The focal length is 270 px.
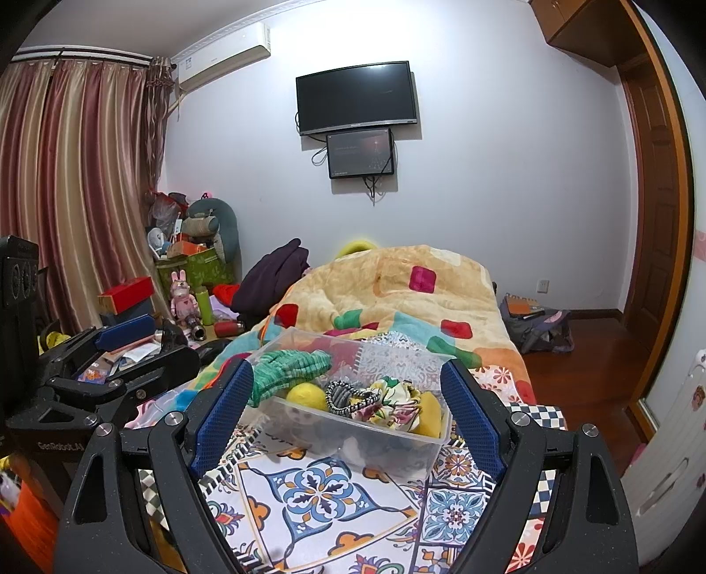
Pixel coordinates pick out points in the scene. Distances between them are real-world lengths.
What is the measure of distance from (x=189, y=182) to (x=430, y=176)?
1818 mm

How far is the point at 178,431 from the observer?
6.1 centimetres

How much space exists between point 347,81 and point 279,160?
2.262 ft

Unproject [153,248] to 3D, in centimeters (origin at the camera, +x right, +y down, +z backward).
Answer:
(-139.9, -32.2, -161.6)

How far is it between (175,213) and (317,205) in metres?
1.128

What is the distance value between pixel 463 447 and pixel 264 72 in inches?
86.33

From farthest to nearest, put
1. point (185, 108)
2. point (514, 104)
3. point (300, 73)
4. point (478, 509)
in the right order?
point (185, 108) → point (300, 73) → point (514, 104) → point (478, 509)

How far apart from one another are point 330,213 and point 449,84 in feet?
3.770

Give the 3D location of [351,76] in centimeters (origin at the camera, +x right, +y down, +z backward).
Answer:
(4.0, -130.3, -126.0)

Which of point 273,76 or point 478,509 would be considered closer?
point 478,509

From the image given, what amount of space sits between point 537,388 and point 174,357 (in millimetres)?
1403

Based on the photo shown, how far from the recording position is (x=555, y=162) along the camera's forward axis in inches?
46.75

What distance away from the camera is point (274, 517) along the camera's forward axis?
18.4 cm

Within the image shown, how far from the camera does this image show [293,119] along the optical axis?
150.2cm

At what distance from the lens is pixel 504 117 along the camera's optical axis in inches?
46.75

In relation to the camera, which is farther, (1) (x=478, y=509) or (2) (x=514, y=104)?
(2) (x=514, y=104)

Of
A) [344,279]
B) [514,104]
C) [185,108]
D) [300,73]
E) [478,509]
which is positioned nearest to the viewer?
[478,509]

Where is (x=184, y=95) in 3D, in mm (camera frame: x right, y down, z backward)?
(-1359, -1670, -1549)

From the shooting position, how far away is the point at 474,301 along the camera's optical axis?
79.2 cm

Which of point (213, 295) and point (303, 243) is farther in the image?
point (303, 243)

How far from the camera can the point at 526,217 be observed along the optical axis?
138.2cm

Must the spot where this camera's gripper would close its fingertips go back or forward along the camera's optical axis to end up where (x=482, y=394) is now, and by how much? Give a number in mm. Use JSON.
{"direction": "back", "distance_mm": 46}

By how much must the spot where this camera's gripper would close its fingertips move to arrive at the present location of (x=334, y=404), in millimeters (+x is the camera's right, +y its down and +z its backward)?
(-13, 79, -138)

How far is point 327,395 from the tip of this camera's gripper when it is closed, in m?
0.162

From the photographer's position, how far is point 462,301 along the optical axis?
79.3 cm

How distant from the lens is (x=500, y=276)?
1.567m

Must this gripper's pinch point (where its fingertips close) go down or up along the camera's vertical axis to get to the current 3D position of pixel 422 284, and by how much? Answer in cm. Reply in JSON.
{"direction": "up", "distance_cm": 6.5}
